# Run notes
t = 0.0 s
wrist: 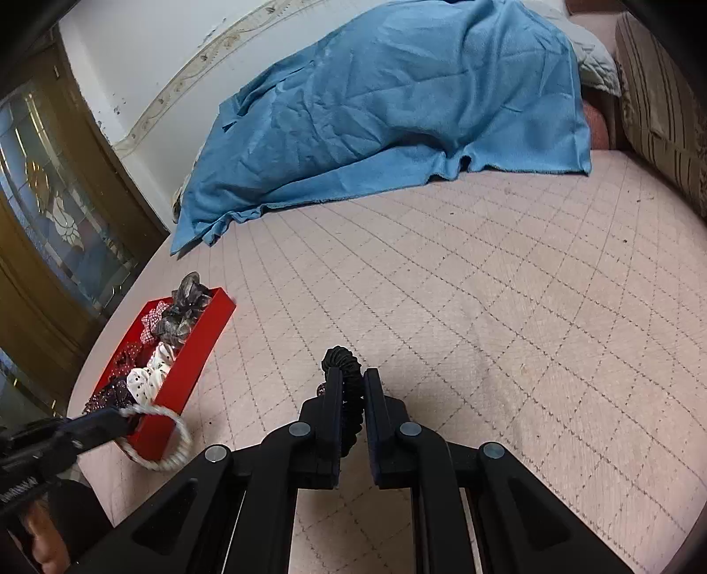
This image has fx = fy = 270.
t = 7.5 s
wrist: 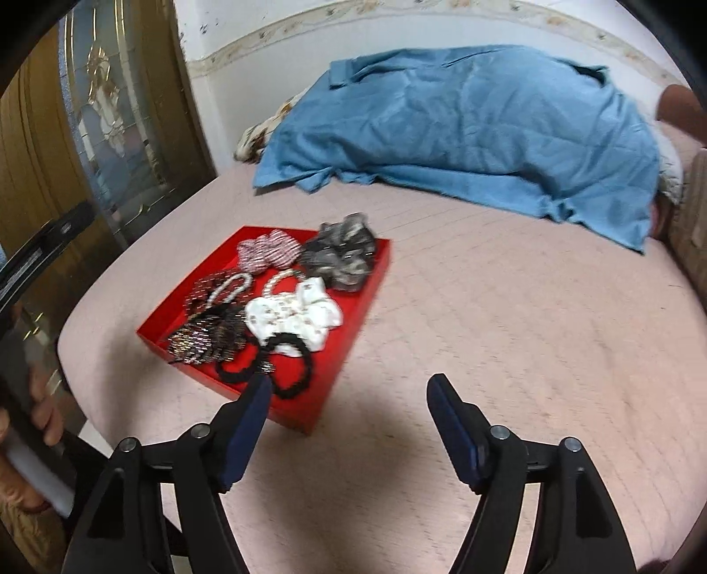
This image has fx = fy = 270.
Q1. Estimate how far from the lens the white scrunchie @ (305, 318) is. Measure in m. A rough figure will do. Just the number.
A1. 0.24

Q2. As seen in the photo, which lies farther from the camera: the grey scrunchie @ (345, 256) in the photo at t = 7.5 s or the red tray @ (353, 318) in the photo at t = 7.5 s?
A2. grey scrunchie

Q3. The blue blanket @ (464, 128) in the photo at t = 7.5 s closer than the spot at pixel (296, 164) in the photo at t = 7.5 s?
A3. yes

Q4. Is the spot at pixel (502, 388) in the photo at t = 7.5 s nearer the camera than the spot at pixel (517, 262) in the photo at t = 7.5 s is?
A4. yes

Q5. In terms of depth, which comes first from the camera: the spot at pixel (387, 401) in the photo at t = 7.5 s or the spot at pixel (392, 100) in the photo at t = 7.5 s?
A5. spot at pixel (387, 401) in the photo at t = 7.5 s

